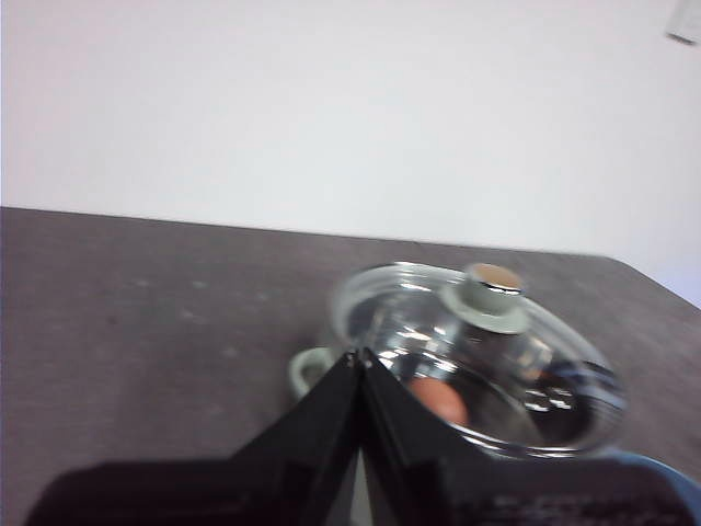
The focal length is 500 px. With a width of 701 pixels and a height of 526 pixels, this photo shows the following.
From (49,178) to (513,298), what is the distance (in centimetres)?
67.8

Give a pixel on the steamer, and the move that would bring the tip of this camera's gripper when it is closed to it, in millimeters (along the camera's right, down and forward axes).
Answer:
(312, 367), offset (-33, 49, 231)

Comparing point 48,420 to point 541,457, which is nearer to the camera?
point 541,457

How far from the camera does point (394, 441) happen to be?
0.275ft

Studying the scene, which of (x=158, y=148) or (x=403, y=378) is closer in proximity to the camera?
(x=403, y=378)

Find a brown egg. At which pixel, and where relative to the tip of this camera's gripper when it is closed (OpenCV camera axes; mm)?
[440,400], offset (68, 86, 279)

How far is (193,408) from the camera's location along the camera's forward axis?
0.454 m

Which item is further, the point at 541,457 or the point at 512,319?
the point at 512,319

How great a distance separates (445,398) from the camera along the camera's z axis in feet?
1.361

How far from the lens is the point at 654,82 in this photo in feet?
3.101

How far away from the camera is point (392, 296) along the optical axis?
1.516ft

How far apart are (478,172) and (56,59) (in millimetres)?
689

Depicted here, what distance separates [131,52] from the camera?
67.7 centimetres

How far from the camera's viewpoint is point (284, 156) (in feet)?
2.669

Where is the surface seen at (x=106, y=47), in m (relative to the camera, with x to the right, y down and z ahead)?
(-0.335, -0.288, 0.666)

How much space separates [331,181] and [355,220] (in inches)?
3.62

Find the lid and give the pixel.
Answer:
[482, 351]

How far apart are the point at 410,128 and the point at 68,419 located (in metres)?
0.658

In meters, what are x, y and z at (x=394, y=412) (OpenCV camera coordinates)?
(0.007, 0.028, 0.094)

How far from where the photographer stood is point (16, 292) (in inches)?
21.38
